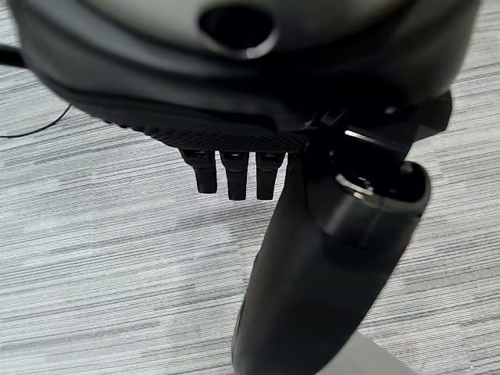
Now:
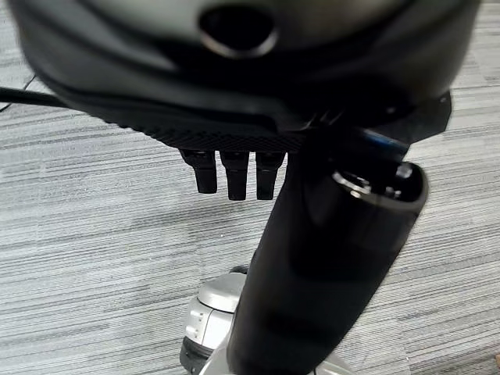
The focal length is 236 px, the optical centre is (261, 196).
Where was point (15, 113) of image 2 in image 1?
[66, 125]
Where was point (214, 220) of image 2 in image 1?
[254, 219]
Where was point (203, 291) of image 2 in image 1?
hidden
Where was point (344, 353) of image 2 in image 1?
[399, 359]
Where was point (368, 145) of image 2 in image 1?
on the gripper
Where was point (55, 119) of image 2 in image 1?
[101, 128]
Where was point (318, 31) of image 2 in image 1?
on the gripper
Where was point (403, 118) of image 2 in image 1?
on the gripper
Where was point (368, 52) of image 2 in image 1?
on the gripper
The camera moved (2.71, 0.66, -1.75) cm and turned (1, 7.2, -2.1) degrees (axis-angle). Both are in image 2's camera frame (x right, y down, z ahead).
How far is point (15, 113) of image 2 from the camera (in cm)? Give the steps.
Match in image 1: (66, 125)
Lens distortion: small
With the camera's turn undone = (66, 125) rotated by (-1, -7.2, 2.1) degrees = (15, 112)
Shift in y = 112 - 113 = -1 px, too small to triangulate
Depth by eye ~ 67.7 cm
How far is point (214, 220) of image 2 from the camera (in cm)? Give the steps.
Match in image 1: (254, 219)
Lens distortion: small
With the camera's turn undone = (254, 219) rotated by (-1, -7.2, 2.1) degrees = (223, 223)
Shift in x = 223 - 214 = 9 px, too small to triangulate
Depth by eye ~ 61.8 cm
